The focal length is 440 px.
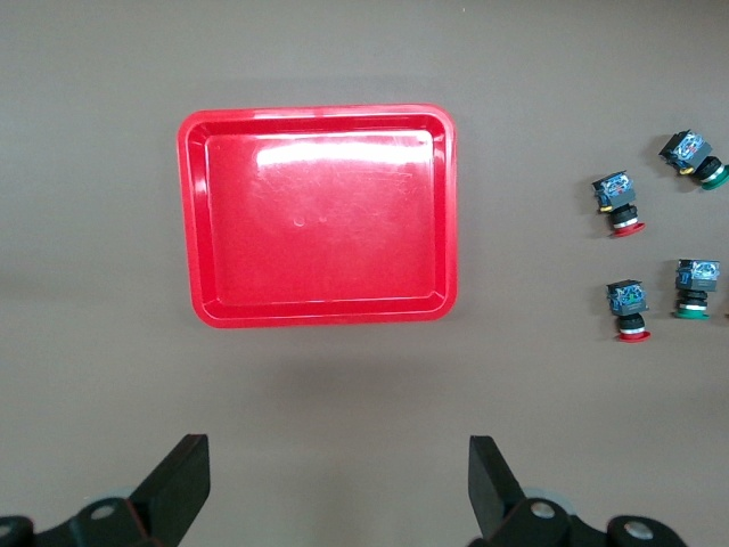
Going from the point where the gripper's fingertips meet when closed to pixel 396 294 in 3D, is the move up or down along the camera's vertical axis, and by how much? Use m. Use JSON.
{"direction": "up", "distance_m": 0.041}

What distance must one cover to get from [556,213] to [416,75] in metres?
0.250

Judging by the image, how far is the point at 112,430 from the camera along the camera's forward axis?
0.599m

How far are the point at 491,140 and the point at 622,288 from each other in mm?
254

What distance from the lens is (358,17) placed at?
1.732 feet

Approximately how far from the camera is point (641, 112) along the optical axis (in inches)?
21.83

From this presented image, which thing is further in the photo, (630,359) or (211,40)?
(630,359)

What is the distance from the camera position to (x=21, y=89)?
0.530 metres

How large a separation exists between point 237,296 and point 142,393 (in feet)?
0.622

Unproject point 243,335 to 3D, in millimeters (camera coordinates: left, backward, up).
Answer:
(165, -584, -76)

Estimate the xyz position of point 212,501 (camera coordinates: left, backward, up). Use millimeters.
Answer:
(220, -619, -316)

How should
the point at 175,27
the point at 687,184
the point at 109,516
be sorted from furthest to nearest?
the point at 687,184 → the point at 175,27 → the point at 109,516

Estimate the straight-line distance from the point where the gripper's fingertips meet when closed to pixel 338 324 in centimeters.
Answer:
42.1

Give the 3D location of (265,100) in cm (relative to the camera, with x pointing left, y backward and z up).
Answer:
(12.5, -54.0, 21.8)

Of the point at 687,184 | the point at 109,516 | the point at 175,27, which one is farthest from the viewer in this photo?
the point at 687,184

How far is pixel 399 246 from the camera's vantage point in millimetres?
569

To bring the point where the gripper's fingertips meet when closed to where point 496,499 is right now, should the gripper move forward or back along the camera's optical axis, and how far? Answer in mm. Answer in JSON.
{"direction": "back", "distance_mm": 47}

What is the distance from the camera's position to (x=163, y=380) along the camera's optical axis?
1.937 feet

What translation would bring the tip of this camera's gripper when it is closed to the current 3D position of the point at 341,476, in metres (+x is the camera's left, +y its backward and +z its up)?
(0.027, -0.454, -0.217)

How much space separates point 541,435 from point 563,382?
82 millimetres

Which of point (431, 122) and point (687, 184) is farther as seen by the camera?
point (687, 184)

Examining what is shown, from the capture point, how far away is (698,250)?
585 mm

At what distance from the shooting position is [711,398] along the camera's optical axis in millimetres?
615

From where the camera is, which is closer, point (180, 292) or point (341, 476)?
point (180, 292)

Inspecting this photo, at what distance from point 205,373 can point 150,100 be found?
0.352m

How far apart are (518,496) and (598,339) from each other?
0.556 m

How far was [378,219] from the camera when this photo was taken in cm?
56.3
